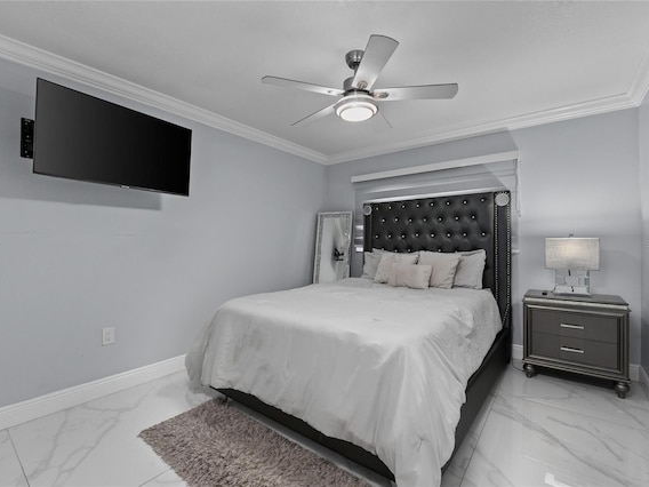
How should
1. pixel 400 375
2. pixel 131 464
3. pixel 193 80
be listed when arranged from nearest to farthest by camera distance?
pixel 400 375 < pixel 131 464 < pixel 193 80

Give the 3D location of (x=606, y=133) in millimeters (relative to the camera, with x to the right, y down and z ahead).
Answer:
(2349, -919, 2745)

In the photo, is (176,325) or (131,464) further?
(176,325)

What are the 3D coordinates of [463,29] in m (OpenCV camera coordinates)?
(0.78, -1.20, 1.84)

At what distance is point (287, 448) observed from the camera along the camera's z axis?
1.76 m

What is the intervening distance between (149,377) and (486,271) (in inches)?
124

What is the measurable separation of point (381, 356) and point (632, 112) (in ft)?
9.74

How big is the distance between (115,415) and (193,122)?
7.92 ft

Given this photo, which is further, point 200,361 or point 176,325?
point 176,325

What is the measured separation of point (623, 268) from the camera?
267 cm

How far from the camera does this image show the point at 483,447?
70.3 inches

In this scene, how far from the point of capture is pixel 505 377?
9.00 feet

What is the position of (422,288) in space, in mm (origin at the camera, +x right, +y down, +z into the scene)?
(875, 406, 2931)

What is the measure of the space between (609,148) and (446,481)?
2.88 metres

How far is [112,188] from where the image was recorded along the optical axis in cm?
246

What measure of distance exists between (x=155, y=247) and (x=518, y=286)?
10.8ft

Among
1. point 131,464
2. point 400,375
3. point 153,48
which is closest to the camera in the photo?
point 400,375

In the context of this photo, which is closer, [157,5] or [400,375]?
[400,375]

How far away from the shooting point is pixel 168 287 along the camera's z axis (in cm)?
280

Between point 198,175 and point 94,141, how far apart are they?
91 cm

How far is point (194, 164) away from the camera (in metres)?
2.99

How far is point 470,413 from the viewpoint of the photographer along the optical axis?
1.78 meters

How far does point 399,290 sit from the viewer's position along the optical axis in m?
2.83
